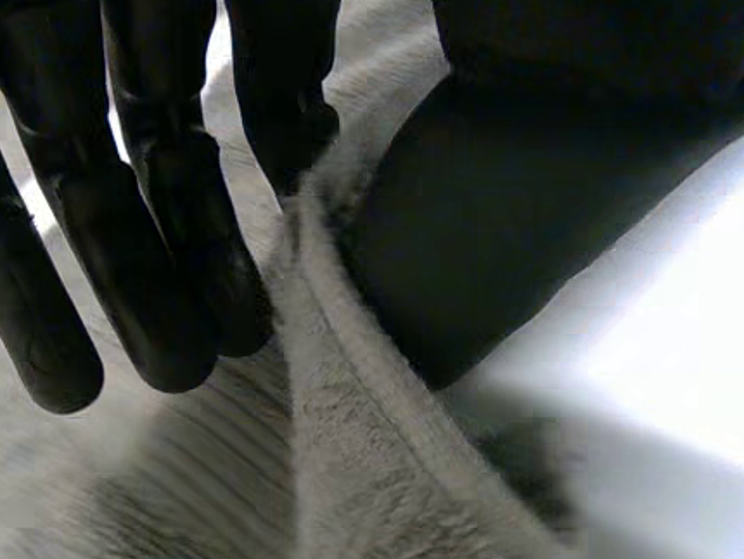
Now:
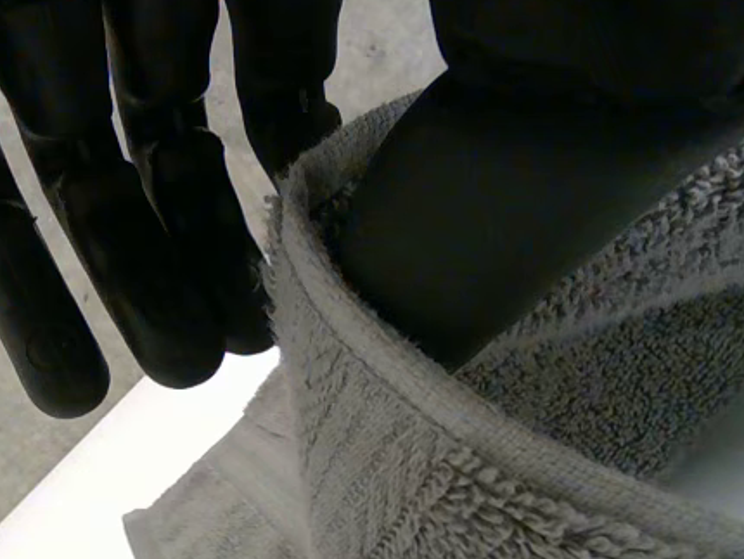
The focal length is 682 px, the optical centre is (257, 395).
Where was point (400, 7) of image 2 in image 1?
out of view
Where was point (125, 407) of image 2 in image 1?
out of view
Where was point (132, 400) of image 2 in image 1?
out of view
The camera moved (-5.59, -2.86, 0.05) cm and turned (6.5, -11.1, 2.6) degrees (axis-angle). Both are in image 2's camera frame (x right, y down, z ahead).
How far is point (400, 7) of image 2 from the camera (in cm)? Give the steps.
Same point in image 1: out of view, so can't triangulate
Estimated depth ≈ 75.9 cm
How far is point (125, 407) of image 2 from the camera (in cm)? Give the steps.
Same point in image 1: out of view, so can't triangulate
Estimated depth ≈ 68.4 cm
